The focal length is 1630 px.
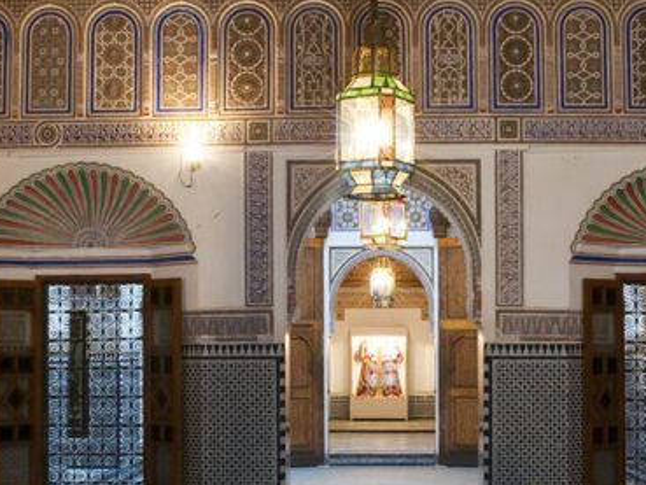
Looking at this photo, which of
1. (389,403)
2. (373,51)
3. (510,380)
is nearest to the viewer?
(373,51)

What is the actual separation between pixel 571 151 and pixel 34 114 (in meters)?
2.67

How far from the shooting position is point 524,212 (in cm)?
795

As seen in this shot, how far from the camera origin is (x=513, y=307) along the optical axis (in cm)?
796

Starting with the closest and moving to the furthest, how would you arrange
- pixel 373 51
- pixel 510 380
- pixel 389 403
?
pixel 373 51 → pixel 510 380 → pixel 389 403

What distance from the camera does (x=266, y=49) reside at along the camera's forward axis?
803 centimetres

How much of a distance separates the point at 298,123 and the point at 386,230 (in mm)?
2193

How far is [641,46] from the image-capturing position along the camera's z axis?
26.2 ft

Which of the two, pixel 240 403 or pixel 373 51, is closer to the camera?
pixel 373 51

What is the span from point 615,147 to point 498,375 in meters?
1.26

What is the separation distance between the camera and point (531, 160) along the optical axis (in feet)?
26.1

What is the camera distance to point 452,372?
12284mm

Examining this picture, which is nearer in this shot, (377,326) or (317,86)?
(317,86)

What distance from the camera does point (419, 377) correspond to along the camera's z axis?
17448 mm

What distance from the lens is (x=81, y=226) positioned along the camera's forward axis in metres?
8.28

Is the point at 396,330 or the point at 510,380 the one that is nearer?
the point at 510,380

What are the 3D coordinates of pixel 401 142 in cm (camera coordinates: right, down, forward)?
(30, -38, 626)

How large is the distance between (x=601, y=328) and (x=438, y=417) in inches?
174

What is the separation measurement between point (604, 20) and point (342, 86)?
52.6 inches

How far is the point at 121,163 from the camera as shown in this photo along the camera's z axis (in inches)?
318

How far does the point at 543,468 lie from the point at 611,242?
3.83 ft

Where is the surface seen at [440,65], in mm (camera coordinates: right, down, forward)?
(578, -872, 7993)

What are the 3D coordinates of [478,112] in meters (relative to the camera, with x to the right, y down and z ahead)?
(0.77, -0.64, 7.97)
